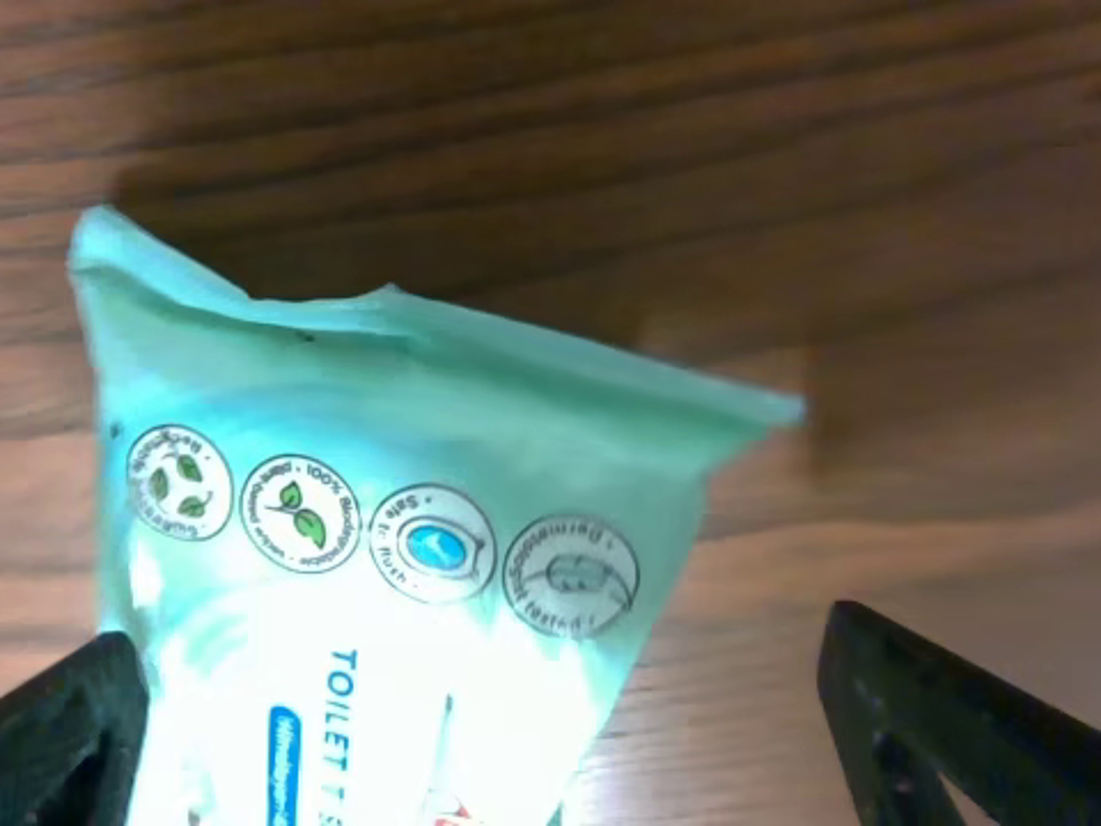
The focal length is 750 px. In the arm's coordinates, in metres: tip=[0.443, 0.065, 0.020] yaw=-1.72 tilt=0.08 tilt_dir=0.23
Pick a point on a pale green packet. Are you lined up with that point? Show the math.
Pale green packet: pixel (404, 485)
Going straight down, the gripper lands at: (460, 661)
Gap right in the image ~ -0.007 m
Gap up in the image ~ 0.025 m
Image right, in the arm's axes = (cos(yaw), sin(yaw)) = (cos(-1.72), sin(-1.72)) = (-0.149, -0.989)
Image up, in the arm's axes = (-sin(yaw), cos(yaw)) = (0.989, -0.149)
Move = gap right * image right + gap up * image up = -0.007 * (-0.149, -0.989) + 0.025 * (0.989, -0.149) = (0.026, 0.003) m
Goal = tip + move = (0.443, 0.065) + (0.026, 0.003) = (0.469, 0.068) m
Distance to move = sqrt(0.026**2 + 0.003**2) = 0.026 m
Lined up (within 0.02 m)? 0.026 >= 0.02, so no
